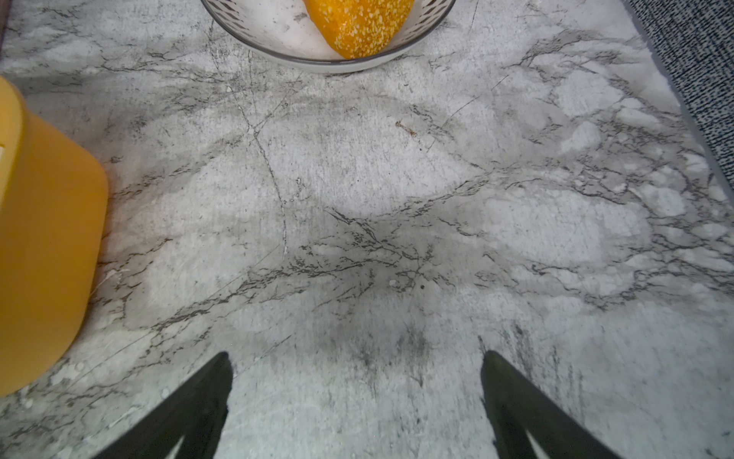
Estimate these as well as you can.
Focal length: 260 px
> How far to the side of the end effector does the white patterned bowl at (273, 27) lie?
left by 7.4 cm
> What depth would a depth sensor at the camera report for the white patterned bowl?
about 21.9 cm
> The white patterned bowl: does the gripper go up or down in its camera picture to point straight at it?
up
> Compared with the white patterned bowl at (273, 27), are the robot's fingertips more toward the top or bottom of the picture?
bottom
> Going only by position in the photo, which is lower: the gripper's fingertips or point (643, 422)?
point (643, 422)
